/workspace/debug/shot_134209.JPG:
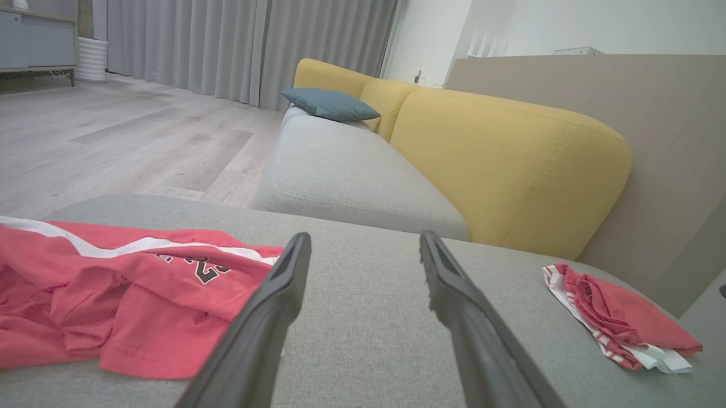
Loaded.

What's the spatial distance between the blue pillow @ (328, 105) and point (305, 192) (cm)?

The distance separating the blue pillow @ (328, 105) and point (305, 192) is roughly 116 cm.

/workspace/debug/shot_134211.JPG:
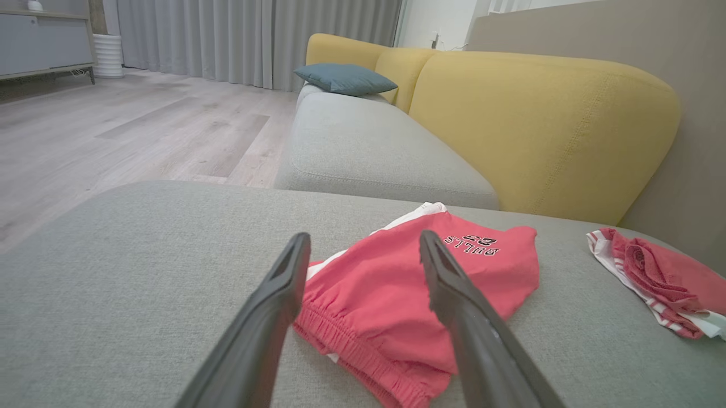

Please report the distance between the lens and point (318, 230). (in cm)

The depth of point (318, 230) is 34 cm.

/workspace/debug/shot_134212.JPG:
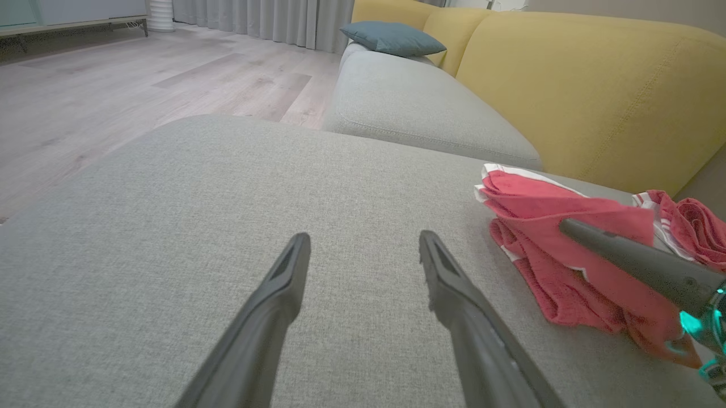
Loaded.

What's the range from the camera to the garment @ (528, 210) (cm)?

Measured from the camera, the garment @ (528, 210) is 22 cm away.

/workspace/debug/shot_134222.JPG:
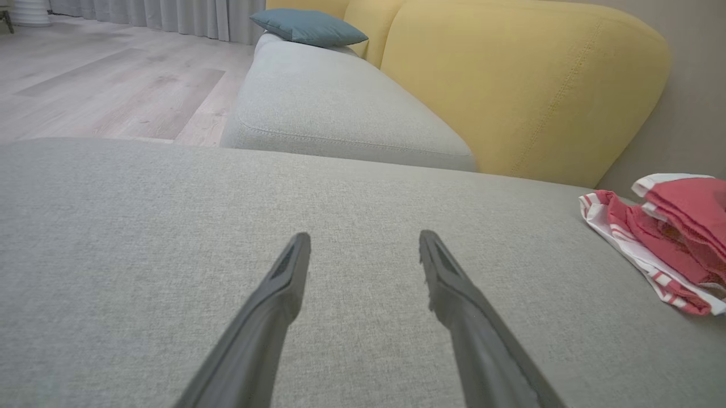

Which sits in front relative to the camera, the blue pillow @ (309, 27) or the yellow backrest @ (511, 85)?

In the depth comparison of the blue pillow @ (309, 27) and the yellow backrest @ (511, 85), the closer one is the yellow backrest.

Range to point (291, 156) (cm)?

Looking through the camera, point (291, 156) is about 36 cm away.

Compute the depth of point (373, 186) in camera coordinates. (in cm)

Along the camera's viewing axis, point (373, 186) is 32 cm out.

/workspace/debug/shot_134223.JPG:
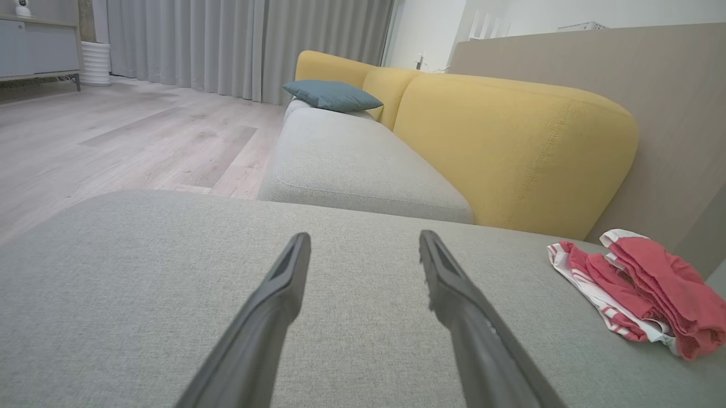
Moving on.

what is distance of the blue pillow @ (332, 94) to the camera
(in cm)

The estimated depth of the blue pillow @ (332, 94) from the camera is 163 cm.

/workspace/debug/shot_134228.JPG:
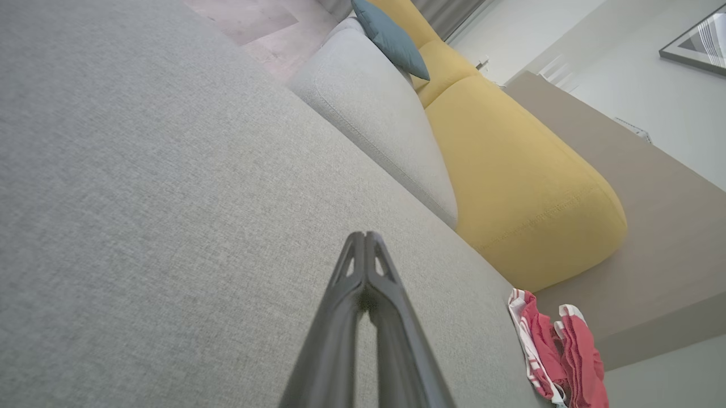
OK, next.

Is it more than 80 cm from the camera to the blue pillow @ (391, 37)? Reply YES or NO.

YES

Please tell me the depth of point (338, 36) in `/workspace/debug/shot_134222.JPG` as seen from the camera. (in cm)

Looking through the camera, point (338, 36) in `/workspace/debug/shot_134222.JPG` is about 145 cm away.

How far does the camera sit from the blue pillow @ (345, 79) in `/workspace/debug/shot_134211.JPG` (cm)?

Measured from the camera, the blue pillow @ (345, 79) in `/workspace/debug/shot_134211.JPG` is 157 cm away.

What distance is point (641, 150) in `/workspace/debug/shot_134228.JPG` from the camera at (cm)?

The distance from the camera to point (641, 150) in `/workspace/debug/shot_134228.JPG` comes out to 87 cm.

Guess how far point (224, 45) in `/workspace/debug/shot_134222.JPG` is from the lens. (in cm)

By my estimate, point (224, 45) in `/workspace/debug/shot_134222.JPG` is 274 cm from the camera.

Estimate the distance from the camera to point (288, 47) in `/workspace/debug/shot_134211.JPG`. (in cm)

The distance between the lens and point (288, 47) in `/workspace/debug/shot_134211.JPG` is 319 cm.

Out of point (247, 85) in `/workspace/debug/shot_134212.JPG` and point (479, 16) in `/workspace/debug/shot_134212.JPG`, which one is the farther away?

Of point (247, 85) in `/workspace/debug/shot_134212.JPG` and point (479, 16) in `/workspace/debug/shot_134212.JPG`, the more distant from the viewpoint is point (247, 85) in `/workspace/debug/shot_134212.JPG`.

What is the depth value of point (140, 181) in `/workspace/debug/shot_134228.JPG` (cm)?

The distance from the camera to point (140, 181) in `/workspace/debug/shot_134228.JPG` comes out to 16 cm.

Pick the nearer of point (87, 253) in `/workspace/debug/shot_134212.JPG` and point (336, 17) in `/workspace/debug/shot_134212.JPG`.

Looking at point (87, 253) in `/workspace/debug/shot_134212.JPG` and point (336, 17) in `/workspace/debug/shot_134212.JPG`, the camera sits closer to point (87, 253) in `/workspace/debug/shot_134212.JPG`.

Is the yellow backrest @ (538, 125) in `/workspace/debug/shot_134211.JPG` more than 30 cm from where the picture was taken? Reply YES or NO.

YES

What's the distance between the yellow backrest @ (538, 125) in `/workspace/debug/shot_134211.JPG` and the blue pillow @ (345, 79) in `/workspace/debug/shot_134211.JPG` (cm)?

Taking depth into account, the yellow backrest @ (538, 125) in `/workspace/debug/shot_134211.JPG` and the blue pillow @ (345, 79) in `/workspace/debug/shot_134211.JPG` are 119 cm apart.

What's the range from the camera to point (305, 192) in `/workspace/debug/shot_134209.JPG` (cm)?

From where the picture was taken, point (305, 192) in `/workspace/debug/shot_134209.JPG` is about 63 cm away.

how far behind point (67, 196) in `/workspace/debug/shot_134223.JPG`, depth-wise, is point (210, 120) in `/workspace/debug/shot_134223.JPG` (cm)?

Point (210, 120) in `/workspace/debug/shot_134223.JPG` sits deeper in the scene than point (67, 196) in `/workspace/debug/shot_134223.JPG`, by 122 cm.

